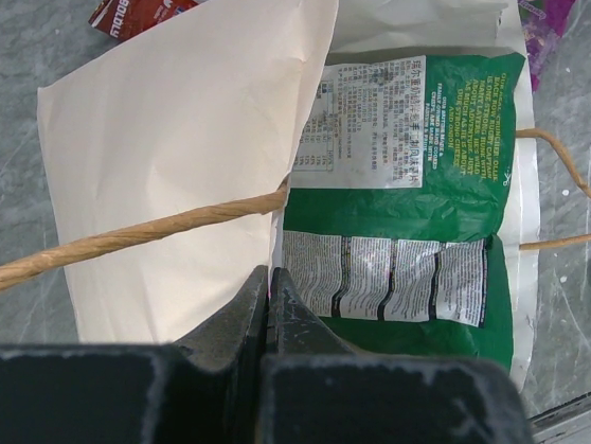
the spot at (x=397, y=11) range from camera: 0.22 metres
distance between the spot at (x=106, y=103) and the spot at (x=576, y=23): 0.48 metres
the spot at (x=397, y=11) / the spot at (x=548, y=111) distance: 0.31 metres
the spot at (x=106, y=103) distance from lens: 0.26 metres
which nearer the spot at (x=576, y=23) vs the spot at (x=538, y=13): The spot at (x=538, y=13)
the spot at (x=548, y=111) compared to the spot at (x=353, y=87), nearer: The spot at (x=353, y=87)
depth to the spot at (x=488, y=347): 0.22 metres
